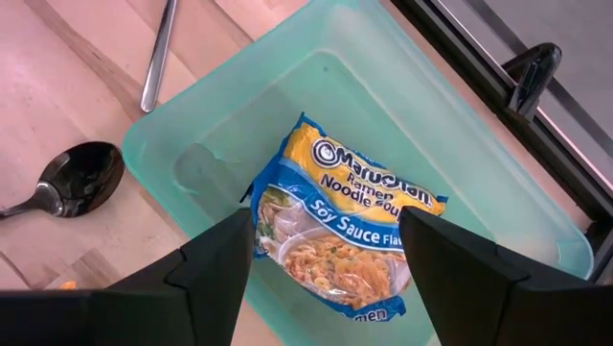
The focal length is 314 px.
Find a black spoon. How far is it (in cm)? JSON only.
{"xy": [60, 188], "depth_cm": 19.8}
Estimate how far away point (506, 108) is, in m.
0.265
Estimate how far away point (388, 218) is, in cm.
21.4
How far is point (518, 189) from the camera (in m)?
0.218
